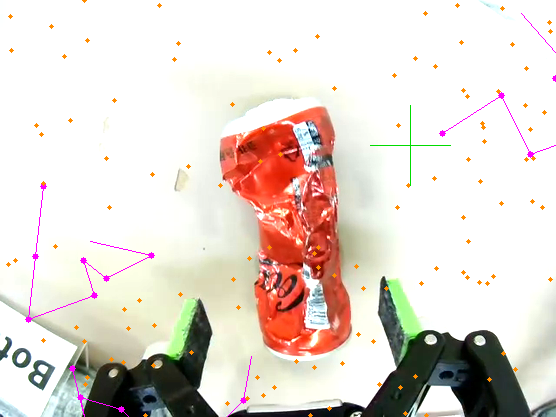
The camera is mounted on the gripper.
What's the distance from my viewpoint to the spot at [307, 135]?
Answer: About 12.8cm.
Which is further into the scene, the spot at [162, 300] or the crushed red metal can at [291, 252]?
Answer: It would be the spot at [162, 300].
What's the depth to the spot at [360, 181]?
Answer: I'd say 18.1cm.
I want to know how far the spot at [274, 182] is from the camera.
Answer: 13.9cm from the camera.
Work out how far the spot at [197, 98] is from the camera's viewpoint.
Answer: 16.5cm from the camera.
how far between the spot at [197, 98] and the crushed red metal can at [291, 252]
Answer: roughly 9.9cm
